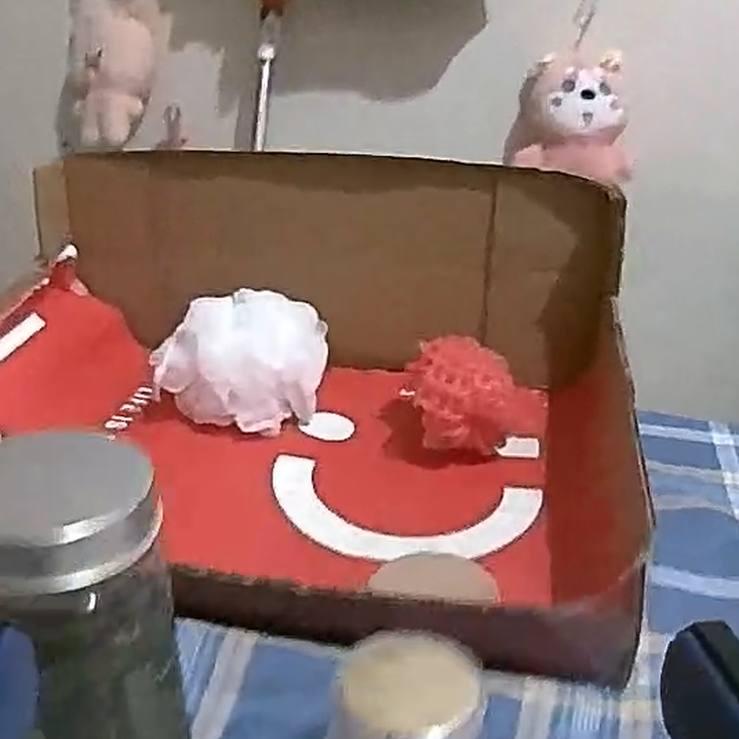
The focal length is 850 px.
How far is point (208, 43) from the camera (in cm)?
131.9
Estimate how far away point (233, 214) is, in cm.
52.7
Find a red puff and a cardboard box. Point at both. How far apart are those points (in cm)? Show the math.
Red puff: at (469, 403), depth ≈ 42.4 cm
Cardboard box: at (400, 247), depth ≈ 51.4 cm
Offset in the image plane ≈ 9.8 cm
Depth offset = 51.4 - 42.4 = 9.0 cm
Total distance = sqrt(offset in the image plane^2 + depth offset^2) = sqrt(9.8^2 + 9.0^2) = 13.3 cm
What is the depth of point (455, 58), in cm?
124.5
